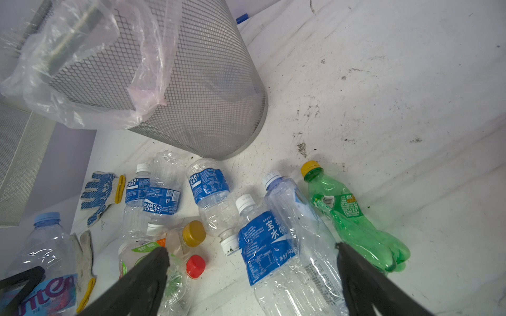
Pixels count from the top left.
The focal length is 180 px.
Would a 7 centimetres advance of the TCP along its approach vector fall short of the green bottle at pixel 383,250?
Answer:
No.
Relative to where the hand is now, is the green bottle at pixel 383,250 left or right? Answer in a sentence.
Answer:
To line up with the green bottle at pixel 383,250, the gripper must shift right.
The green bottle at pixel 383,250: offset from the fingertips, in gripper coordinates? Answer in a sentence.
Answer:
The hand-frame displacement from the fingertips to the green bottle at pixel 383,250 is 13.3 centimetres right, 7.2 centimetres down and 5.2 centimetres forward.
